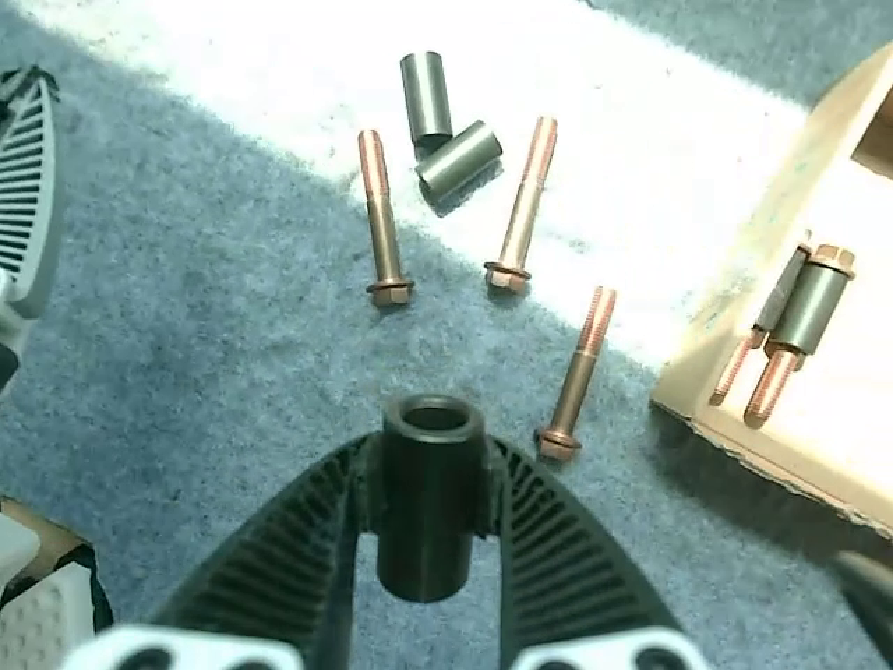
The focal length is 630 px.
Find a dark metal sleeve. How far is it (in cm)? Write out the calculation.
Position in the image: (427, 538)
Edges: (429, 601), (434, 396)
Apparent span = √((434 − 429)² + (601 − 396)²) = 205 px
Real span ≈ 3.9 cm
Distance from the camera = focal length × real span / apparent span = 630 × 3.9 / 205 = 12.0 cm
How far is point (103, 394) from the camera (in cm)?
27.3
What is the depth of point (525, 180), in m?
0.26
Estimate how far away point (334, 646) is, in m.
0.08
